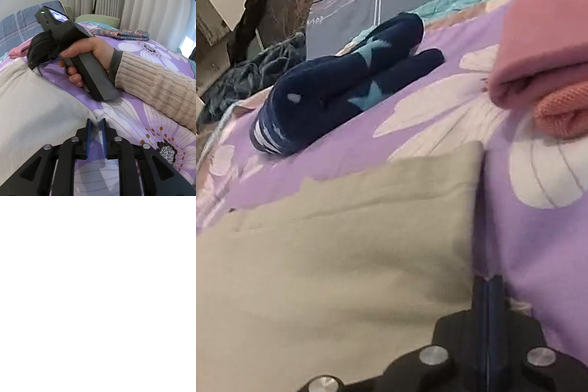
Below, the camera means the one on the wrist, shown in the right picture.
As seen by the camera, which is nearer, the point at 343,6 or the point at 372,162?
the point at 372,162

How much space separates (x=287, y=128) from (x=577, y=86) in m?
0.286

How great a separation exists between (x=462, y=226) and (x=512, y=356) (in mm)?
55

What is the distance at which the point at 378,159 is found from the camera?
0.206 metres

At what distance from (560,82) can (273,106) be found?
28.7 centimetres

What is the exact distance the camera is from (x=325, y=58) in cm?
38.4

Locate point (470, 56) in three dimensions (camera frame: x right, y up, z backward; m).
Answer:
(0.065, 0.125, -0.297)

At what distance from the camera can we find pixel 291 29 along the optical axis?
3.931 feet

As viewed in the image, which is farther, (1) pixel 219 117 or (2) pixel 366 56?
(1) pixel 219 117

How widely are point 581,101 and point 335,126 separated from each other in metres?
0.262

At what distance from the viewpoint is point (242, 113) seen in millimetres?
834

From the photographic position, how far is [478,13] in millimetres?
552

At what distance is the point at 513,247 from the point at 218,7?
7.285ft

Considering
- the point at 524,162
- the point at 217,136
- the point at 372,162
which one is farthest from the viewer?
the point at 217,136

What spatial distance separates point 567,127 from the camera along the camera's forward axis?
0.400ft

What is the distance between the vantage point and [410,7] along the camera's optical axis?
740 millimetres

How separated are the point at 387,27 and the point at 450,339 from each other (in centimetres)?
38.1

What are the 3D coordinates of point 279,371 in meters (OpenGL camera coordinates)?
(-0.055, -0.076, -0.142)

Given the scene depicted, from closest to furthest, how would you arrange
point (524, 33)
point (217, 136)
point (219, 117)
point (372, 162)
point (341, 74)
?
point (524, 33)
point (372, 162)
point (341, 74)
point (217, 136)
point (219, 117)

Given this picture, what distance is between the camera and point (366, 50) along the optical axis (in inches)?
14.32

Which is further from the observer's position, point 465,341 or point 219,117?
point 219,117

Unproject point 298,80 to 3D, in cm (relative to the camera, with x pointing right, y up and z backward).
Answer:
(-9.7, 11.1, -33.1)

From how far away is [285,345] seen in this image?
153 millimetres
